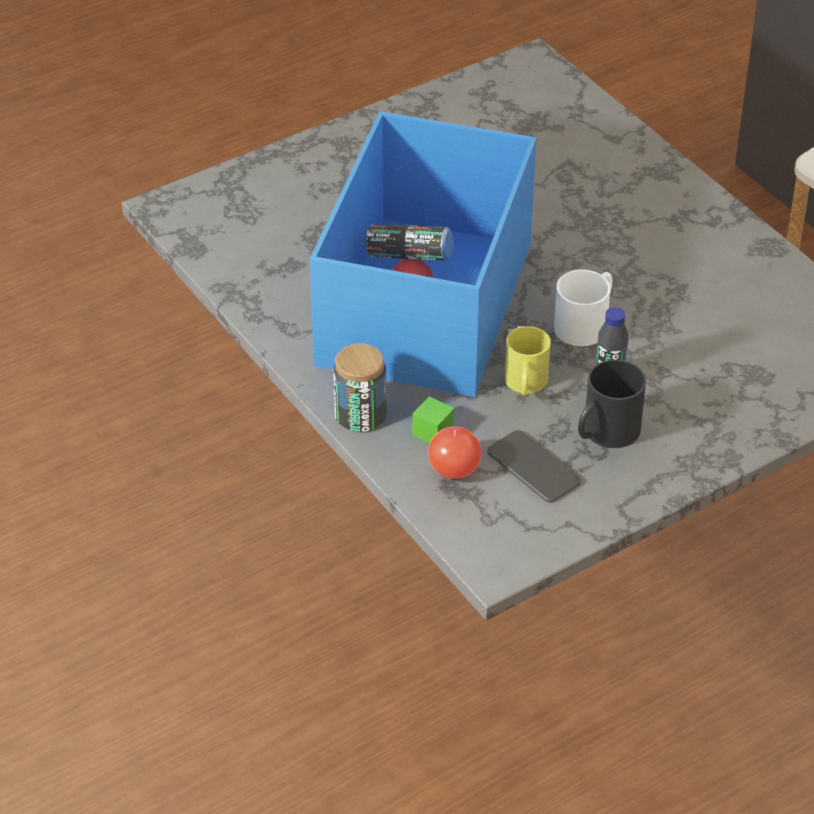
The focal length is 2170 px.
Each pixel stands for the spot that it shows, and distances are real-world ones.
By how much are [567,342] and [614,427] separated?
243 mm

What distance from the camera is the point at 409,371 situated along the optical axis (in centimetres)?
334.5

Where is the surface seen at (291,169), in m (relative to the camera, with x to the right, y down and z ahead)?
(-0.199, -0.410, 3.747)

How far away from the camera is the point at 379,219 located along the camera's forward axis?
3620 mm

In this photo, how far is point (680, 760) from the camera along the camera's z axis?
3.747 meters

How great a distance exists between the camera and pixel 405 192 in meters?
3.594

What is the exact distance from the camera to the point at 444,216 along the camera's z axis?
3.606 meters

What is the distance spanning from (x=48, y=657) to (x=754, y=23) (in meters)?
2.032

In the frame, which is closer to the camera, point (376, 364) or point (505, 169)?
point (376, 364)

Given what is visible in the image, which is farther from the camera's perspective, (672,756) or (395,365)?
(672,756)

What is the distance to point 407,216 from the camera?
11.907 feet

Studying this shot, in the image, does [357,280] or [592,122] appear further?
[592,122]

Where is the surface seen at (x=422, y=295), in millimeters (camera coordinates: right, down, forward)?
(22, -167, 3228)

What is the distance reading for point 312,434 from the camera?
431.5 centimetres

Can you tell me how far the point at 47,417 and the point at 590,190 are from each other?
1279mm

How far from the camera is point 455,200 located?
11.736 ft

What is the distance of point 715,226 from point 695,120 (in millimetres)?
1469

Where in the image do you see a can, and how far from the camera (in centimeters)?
(409, 242), 342.9 centimeters

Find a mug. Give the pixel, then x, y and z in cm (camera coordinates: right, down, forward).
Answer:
(581, 306), at (27.1, -15.6, 336.8)
